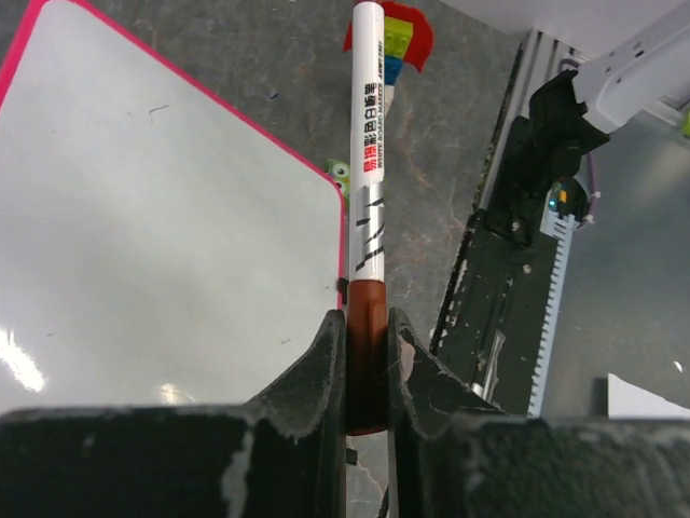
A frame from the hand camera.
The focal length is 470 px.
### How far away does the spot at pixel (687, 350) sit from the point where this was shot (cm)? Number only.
55

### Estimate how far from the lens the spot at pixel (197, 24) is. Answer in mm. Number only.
590

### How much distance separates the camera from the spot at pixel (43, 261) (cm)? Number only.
26

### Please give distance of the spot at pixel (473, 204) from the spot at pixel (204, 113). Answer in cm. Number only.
34

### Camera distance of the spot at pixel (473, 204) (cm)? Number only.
57

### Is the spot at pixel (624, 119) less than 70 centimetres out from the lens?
Yep

